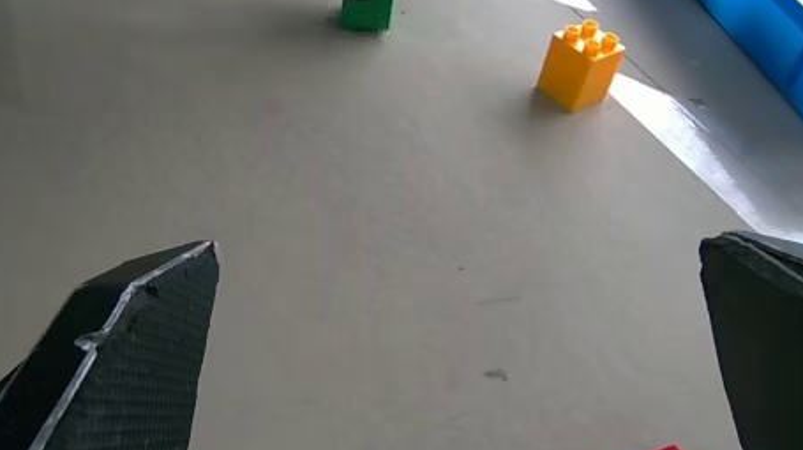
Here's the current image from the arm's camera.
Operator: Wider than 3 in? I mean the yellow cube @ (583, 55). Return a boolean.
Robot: false
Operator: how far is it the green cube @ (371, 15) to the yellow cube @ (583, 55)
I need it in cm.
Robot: 13 cm
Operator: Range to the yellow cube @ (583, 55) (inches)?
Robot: 14 in
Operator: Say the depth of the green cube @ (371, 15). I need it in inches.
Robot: 16 in
